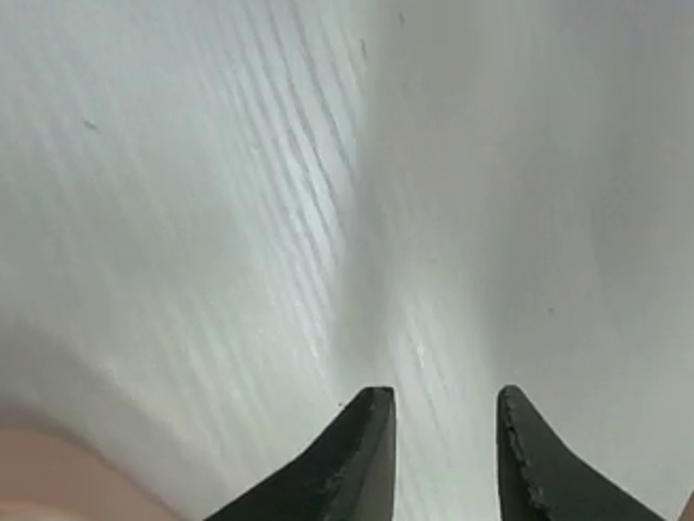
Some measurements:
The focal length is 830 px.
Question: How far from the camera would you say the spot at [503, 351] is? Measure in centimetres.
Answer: roughly 23.5 cm

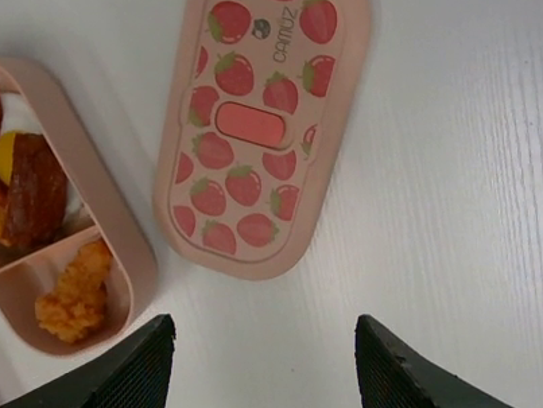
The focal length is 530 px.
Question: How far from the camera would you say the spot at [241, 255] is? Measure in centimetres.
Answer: roughly 32.7 cm

